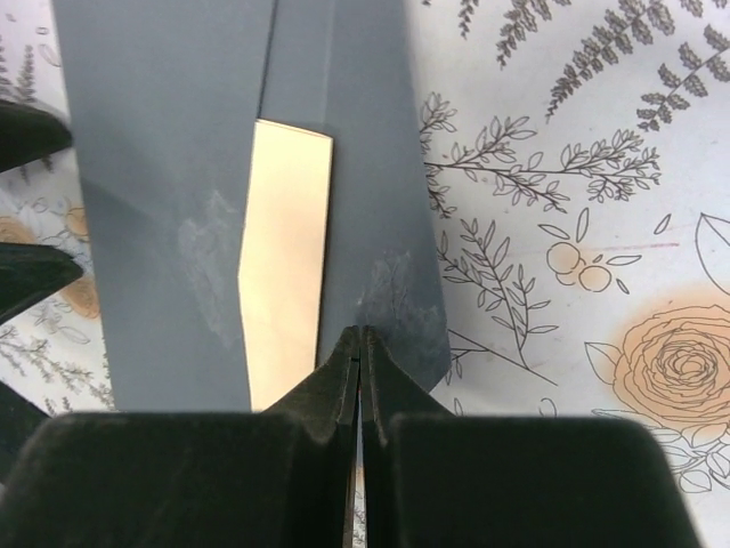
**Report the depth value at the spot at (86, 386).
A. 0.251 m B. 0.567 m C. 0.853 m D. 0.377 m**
A

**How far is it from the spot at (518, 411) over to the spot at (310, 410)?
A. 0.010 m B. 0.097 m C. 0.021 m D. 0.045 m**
B

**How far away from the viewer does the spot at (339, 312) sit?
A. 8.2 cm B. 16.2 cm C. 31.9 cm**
B

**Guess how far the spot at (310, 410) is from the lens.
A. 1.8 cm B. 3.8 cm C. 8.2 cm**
C

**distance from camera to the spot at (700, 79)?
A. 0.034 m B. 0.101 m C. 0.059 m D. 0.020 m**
B

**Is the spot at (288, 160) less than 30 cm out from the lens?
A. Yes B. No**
A

